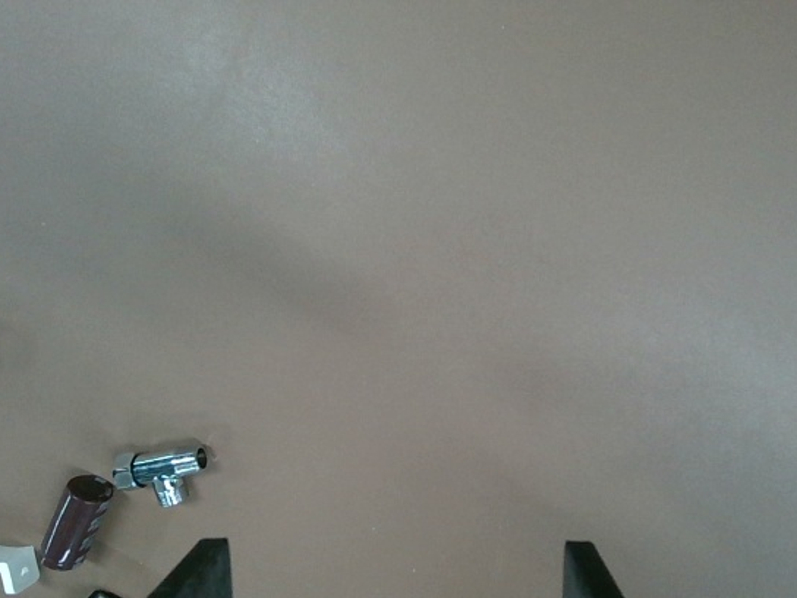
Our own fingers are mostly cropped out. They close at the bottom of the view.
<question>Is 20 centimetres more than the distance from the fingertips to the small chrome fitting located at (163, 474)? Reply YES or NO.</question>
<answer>NO</answer>
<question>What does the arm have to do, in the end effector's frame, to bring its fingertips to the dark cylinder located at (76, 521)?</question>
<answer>left 23.2 centimetres, down 6.8 centimetres, forward 21.3 centimetres</answer>
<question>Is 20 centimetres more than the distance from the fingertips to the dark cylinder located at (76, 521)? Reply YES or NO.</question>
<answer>NO</answer>
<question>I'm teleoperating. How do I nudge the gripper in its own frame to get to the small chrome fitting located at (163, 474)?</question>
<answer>left 17.0 centimetres, down 3.4 centimetres, forward 21.2 centimetres</answer>
